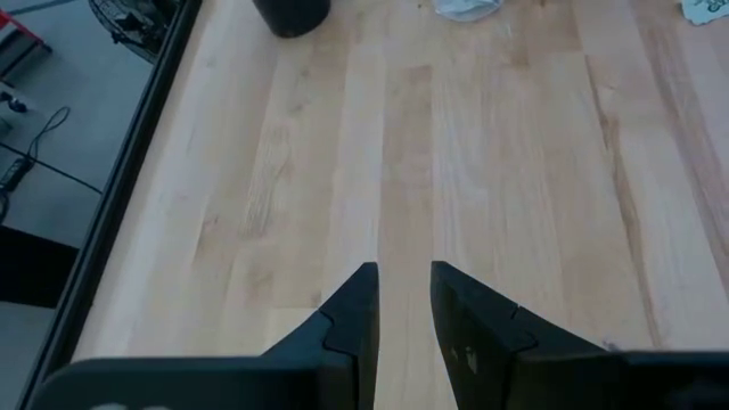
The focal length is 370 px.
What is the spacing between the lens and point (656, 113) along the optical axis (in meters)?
0.297

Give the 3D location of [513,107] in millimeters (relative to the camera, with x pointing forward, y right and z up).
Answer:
(336, 133, 93)

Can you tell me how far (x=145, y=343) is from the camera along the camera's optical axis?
342mm

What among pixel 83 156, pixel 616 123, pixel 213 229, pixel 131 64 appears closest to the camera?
pixel 616 123

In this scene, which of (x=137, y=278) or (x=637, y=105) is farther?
(x=137, y=278)

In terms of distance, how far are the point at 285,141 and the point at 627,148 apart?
31.4cm

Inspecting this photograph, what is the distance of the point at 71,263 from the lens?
1515mm

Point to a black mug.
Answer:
(289, 11)

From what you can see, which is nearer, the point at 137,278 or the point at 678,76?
the point at 678,76

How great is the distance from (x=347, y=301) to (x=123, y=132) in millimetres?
2329

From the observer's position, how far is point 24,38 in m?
2.556

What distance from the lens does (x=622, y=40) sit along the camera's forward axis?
33.3 centimetres

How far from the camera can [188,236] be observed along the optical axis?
1.246ft

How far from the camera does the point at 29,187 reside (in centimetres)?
199.7

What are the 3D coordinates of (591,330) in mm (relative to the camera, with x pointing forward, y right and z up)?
(249, 153, -83)

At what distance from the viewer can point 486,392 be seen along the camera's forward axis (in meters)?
0.069

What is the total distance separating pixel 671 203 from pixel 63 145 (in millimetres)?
2674
